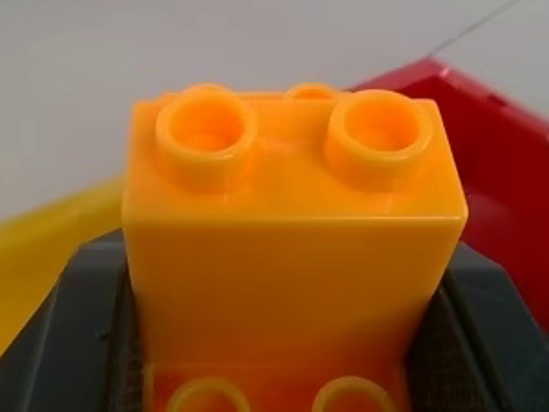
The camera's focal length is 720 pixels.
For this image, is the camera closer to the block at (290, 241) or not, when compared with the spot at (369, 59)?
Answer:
yes
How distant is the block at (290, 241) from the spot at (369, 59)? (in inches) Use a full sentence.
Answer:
distance from the spot at (369, 59) to the block at (290, 241) is roughly 15.5 in
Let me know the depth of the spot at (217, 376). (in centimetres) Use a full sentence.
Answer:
The distance between the lens and the spot at (217, 376) is 8.5 cm.
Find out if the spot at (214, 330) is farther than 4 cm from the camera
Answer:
yes
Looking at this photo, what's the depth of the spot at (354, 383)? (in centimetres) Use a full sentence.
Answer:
Measured from the camera, the spot at (354, 383) is 8.2 cm away.
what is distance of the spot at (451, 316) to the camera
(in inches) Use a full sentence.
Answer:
From the lens, the spot at (451, 316) is about 3.0 in away.
